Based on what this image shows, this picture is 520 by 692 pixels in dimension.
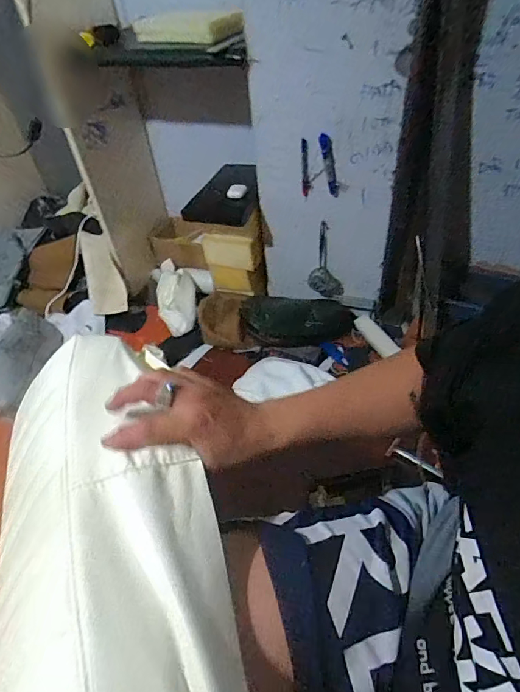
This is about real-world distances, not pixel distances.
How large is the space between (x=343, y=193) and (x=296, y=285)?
0.882 feet

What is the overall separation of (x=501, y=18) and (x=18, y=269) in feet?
4.720

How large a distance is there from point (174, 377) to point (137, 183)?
3.432 feet

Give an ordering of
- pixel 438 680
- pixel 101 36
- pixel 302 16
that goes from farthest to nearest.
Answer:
pixel 101 36, pixel 302 16, pixel 438 680

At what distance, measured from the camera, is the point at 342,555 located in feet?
1.383

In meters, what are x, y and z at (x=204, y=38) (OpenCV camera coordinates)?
(-0.118, -0.654, 0.937)

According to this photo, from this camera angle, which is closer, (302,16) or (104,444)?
(104,444)

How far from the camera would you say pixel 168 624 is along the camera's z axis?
328 millimetres

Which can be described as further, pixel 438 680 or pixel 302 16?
pixel 302 16

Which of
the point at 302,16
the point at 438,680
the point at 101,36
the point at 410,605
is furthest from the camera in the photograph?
the point at 101,36

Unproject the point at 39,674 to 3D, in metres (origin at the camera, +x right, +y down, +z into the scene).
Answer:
(-0.154, 0.230, 0.309)

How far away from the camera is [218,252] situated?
1.190 meters

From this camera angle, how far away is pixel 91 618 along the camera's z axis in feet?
1.045

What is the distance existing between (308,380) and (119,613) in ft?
2.480

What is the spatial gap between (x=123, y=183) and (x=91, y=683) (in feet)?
4.057

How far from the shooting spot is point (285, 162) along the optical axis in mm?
1018

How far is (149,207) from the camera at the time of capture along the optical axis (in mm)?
1375

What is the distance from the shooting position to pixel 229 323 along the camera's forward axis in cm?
122.5

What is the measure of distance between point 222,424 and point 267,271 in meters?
0.832

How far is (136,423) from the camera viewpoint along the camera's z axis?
15.97 inches

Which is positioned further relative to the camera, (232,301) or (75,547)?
(232,301)

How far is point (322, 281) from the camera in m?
1.199

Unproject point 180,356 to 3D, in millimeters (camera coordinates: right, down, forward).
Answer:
(-211, 28, 1172)
